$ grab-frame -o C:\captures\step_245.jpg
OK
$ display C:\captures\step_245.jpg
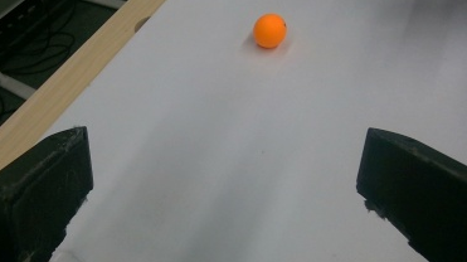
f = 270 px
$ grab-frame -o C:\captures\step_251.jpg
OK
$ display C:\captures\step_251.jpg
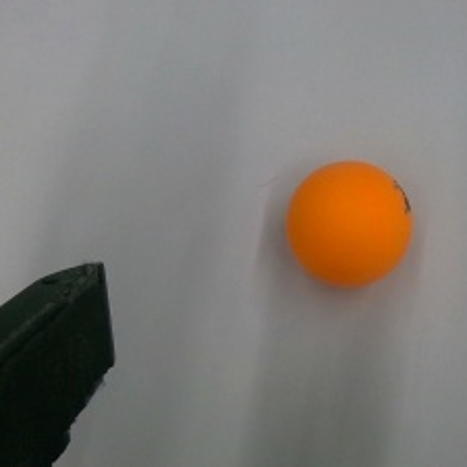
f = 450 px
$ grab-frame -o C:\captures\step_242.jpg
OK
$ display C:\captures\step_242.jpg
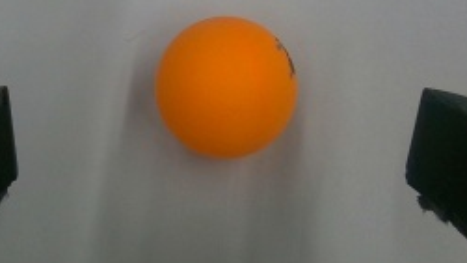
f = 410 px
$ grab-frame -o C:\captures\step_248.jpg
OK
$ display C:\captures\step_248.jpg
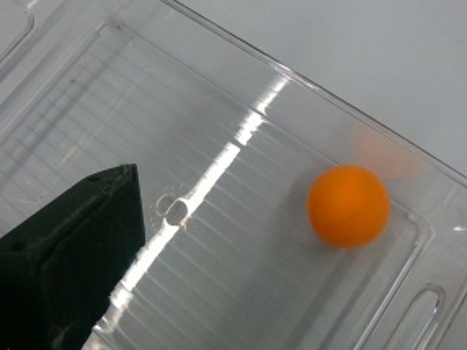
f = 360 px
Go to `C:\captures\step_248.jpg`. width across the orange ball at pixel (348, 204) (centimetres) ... 4
